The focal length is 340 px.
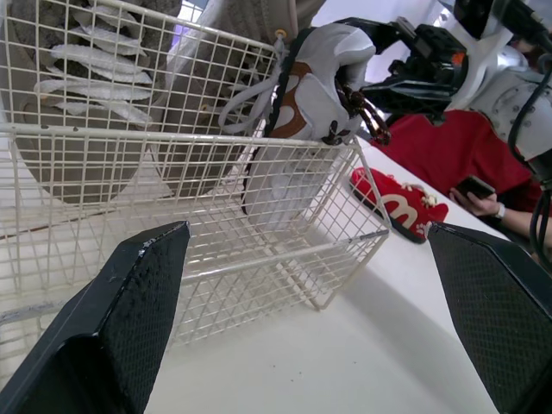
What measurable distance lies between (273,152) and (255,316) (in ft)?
0.42

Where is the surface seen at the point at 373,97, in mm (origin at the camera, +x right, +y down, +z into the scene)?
(71, -82, 254)

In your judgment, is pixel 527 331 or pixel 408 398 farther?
pixel 408 398

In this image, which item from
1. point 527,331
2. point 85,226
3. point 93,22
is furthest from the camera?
point 85,226

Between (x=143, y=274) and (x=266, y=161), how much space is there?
6.77 inches

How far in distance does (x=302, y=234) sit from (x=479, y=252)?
28.8 centimetres

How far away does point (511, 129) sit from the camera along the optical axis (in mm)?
285

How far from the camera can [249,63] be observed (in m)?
0.24

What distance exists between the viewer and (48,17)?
0.17m

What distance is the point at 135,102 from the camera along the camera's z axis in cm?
22.0

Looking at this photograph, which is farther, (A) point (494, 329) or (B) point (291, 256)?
(B) point (291, 256)

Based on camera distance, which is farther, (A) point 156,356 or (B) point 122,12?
(B) point 122,12

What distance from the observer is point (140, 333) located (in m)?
0.07

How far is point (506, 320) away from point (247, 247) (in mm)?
260

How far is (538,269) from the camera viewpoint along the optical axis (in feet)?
0.22

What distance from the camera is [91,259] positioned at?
0.24 metres

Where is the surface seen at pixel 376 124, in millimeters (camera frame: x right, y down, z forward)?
(65, -54, 224)

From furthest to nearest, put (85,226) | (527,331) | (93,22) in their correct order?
(85,226)
(93,22)
(527,331)

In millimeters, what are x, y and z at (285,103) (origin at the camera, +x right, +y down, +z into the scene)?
(5, -68, 225)

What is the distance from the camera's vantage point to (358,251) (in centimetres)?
26.0

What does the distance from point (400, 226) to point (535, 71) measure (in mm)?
249

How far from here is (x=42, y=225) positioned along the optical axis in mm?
239
